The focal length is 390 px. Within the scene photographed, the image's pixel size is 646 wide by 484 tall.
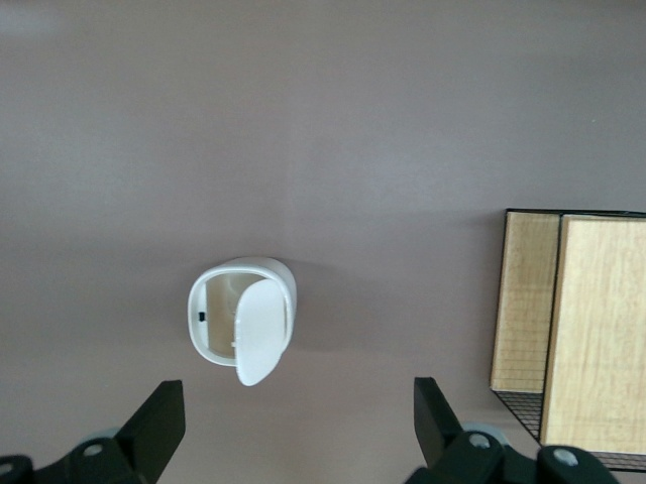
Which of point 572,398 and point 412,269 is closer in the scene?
point 572,398

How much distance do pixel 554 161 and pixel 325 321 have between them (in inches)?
17.28

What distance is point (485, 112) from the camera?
0.596 meters

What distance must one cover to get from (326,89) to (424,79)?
15.0 cm

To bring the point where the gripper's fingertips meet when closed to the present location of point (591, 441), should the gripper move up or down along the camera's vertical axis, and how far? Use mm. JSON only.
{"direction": "down", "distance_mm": 186}

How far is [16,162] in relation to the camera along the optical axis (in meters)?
0.613

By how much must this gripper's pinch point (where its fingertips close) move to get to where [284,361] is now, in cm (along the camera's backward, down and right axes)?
(-48.4, 14.2, -6.2)

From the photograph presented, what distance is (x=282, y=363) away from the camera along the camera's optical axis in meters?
0.639

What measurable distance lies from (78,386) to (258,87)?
0.577 meters

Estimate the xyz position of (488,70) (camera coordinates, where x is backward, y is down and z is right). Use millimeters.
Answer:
(-590, -264, 245)

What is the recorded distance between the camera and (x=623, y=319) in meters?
0.447

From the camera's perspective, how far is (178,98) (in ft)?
1.968

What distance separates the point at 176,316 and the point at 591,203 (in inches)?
27.10

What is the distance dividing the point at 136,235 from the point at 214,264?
133 millimetres

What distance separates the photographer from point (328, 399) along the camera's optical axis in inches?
25.35

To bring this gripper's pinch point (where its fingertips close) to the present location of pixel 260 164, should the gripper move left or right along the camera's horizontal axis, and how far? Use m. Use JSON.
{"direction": "left", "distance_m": 0.094}

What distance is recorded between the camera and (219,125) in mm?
603

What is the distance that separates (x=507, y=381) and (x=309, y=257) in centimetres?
37.3

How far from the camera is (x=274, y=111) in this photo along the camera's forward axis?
0.600 meters

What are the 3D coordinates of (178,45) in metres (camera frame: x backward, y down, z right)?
(-0.592, -0.303, -0.229)

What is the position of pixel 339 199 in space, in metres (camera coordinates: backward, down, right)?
(-0.612, -0.068, 0.019)

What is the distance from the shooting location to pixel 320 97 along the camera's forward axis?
1.959 ft

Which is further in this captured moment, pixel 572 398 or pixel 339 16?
pixel 339 16

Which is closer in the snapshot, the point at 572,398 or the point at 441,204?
the point at 572,398

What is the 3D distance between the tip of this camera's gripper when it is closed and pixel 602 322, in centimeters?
44.2
